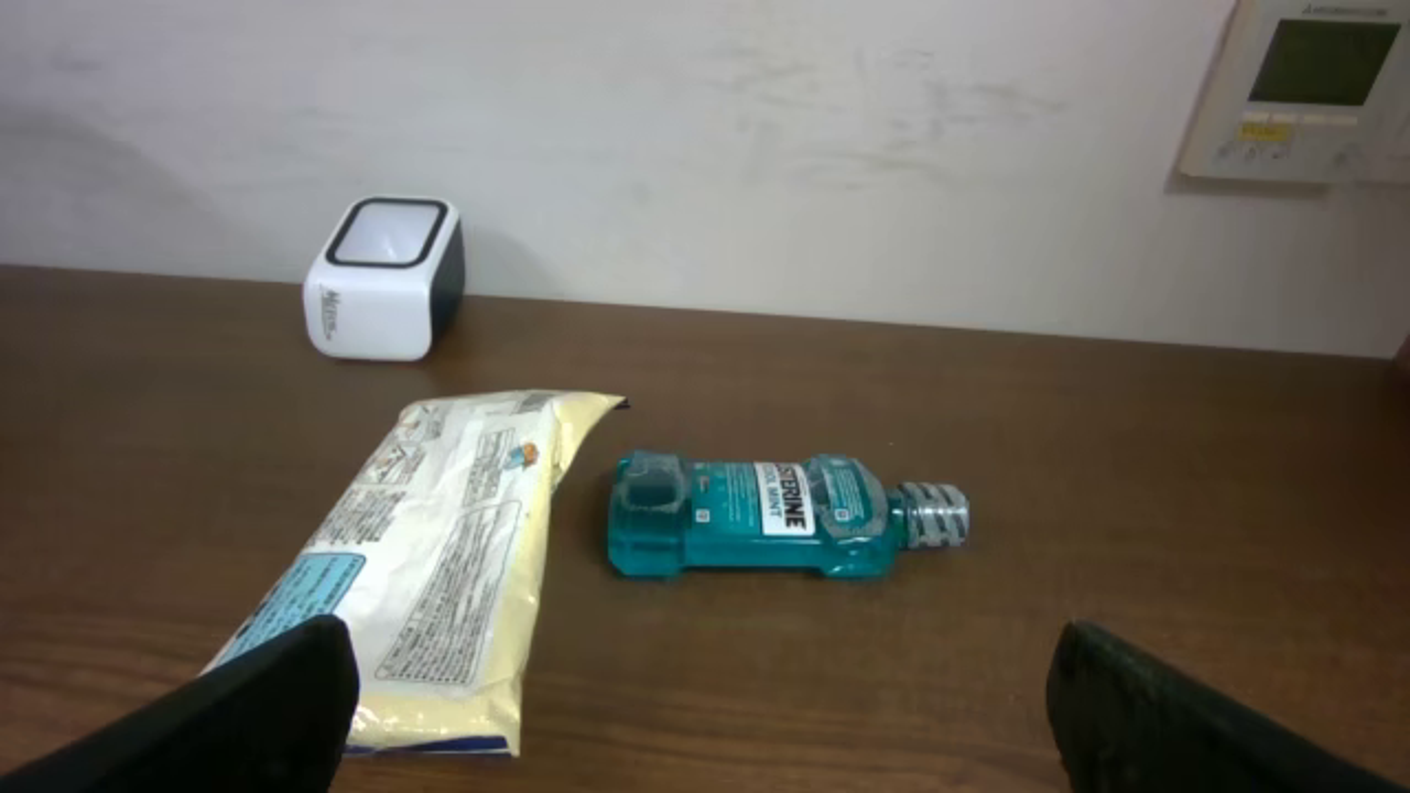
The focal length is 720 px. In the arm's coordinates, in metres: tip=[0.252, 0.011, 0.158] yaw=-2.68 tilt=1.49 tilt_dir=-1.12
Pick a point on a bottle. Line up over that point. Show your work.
Bottle: pixel (697, 514)
Where the gripper would land: below the image
Error right in the image ≈ 0.004 m
Error up in the image ≈ 0.196 m
Image right, in the arm's axes = (cos(yaw), sin(yaw)) = (cos(-2.68), sin(-2.68)) = (-0.895, -0.445)
Image up, in the arm's axes = (-sin(yaw), cos(yaw)) = (0.445, -0.895)
Move = error right · image right + error up · image up = 0.004 · (-0.895, -0.445) + 0.196 · (0.445, -0.895) = (0.084, -0.177) m
Goal = tip + move = (0.252, 0.011) + (0.084, -0.177) = (0.336, -0.166) m
Distance to move = √(0.084² + (-0.177)²) = 0.196 m
Lined up before the move (within 0.02 m)? 0.196 ≥ 0.02, so no
